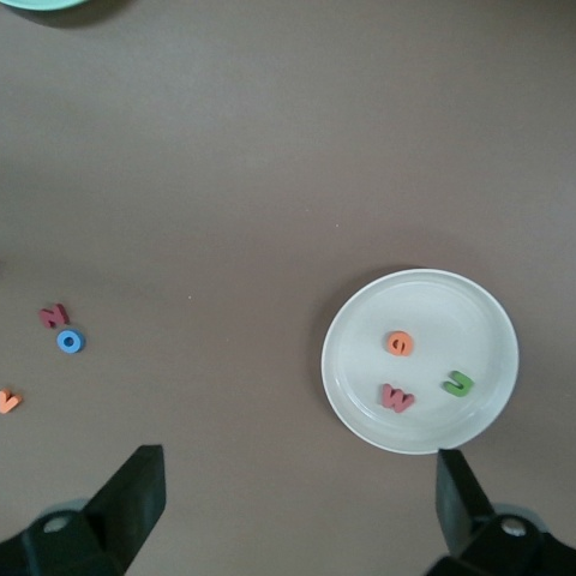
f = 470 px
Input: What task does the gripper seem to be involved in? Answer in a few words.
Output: Putting letters on a plate
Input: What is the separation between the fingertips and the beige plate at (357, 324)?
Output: 31.8cm
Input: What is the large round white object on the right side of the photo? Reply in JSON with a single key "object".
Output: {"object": "plate"}
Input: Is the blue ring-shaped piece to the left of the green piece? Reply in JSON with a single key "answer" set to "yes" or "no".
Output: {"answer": "yes"}
